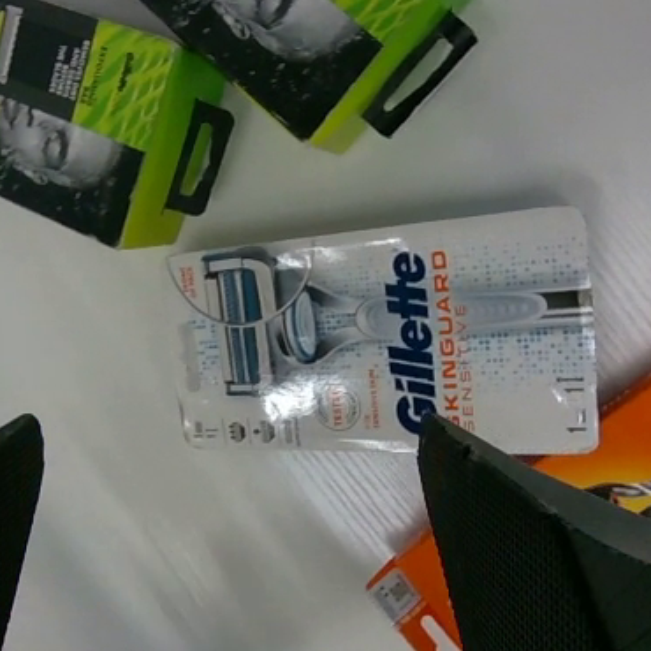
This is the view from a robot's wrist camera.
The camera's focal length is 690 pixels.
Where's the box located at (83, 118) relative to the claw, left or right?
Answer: left
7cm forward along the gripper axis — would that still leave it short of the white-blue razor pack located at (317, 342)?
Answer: Yes.
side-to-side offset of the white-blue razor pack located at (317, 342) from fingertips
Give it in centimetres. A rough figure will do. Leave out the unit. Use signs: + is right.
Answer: 4
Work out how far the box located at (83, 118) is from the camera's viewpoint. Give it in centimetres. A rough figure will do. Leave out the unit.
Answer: 32
